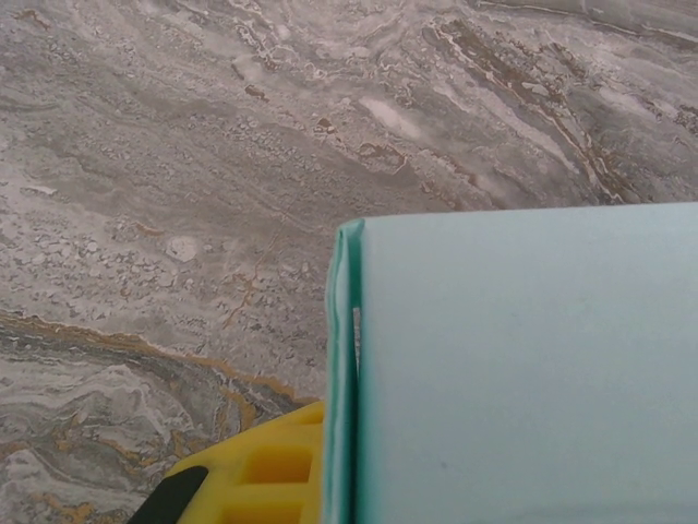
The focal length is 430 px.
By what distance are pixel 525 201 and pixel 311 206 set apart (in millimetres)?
103

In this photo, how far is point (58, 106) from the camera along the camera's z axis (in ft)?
0.547

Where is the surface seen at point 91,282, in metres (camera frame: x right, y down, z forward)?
(-0.088, 0.007, 0.142)

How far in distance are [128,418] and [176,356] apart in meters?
0.022

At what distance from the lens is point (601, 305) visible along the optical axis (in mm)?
69

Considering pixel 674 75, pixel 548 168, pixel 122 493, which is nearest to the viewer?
pixel 122 493

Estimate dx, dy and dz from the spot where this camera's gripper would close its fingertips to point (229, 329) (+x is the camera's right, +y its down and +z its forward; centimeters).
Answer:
(-4.4, -1.2, 5.3)

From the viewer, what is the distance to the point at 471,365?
0.064 m

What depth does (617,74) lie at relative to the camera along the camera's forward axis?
10.53 inches

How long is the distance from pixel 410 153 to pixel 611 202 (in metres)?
0.108

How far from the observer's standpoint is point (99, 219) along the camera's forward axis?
15.1 cm

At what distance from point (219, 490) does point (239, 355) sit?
8.9 cm

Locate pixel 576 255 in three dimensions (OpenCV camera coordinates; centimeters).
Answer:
(3.8, -0.1, 7.4)

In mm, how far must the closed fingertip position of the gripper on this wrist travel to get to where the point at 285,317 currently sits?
67

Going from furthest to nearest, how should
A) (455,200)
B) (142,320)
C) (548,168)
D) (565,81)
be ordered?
(565,81) → (548,168) → (455,200) → (142,320)

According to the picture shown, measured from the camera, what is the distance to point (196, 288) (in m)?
0.149

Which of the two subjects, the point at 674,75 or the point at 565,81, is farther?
the point at 674,75

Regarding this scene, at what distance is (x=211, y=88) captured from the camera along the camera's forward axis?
188 millimetres

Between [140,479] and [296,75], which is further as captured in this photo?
[296,75]

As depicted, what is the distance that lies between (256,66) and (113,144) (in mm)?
75

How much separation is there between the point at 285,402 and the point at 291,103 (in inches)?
5.14

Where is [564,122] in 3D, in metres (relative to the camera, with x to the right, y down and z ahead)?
(0.116, -0.077, 0.235)

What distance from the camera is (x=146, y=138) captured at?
0.170 m

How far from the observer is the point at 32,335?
131 mm

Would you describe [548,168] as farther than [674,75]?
No

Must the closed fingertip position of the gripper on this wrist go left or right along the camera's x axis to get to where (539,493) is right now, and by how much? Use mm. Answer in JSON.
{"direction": "right", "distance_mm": 23}

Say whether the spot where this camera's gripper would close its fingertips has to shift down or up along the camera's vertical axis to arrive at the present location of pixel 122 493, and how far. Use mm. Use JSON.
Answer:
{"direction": "down", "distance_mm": 30}
